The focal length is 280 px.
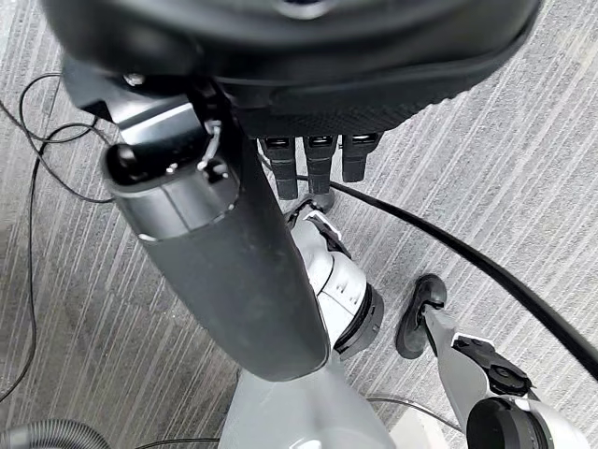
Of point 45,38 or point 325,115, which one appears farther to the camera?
point 45,38

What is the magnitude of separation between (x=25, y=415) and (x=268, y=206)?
118.8 cm

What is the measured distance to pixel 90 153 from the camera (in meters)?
0.637

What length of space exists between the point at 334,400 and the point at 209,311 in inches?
5.83

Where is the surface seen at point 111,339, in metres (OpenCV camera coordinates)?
(-0.469, 0.269, 0.721)

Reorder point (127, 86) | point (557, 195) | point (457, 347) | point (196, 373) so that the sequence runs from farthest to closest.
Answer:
point (196, 373) → point (557, 195) → point (457, 347) → point (127, 86)

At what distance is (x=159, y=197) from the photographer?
0.199 feet

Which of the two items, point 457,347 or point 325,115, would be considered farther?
point 457,347

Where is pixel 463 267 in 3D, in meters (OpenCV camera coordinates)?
(0.356, 0.074, 0.602)

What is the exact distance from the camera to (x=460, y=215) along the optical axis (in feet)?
1.915

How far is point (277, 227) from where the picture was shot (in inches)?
3.27

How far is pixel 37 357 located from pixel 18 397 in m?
0.167

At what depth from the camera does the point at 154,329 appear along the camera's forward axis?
702mm

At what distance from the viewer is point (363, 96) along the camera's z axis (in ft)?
0.192

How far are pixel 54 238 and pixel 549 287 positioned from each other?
3.693 feet

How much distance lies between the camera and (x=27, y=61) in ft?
2.020

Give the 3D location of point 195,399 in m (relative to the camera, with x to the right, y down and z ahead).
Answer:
(-0.257, 0.425, 0.724)

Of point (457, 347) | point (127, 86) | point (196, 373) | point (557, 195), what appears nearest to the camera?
point (127, 86)

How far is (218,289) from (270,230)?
0.021 meters

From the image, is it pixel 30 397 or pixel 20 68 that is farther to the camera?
pixel 30 397

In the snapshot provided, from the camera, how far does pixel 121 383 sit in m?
0.741

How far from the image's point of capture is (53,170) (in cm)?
65.4

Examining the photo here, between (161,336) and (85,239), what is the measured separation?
293 mm
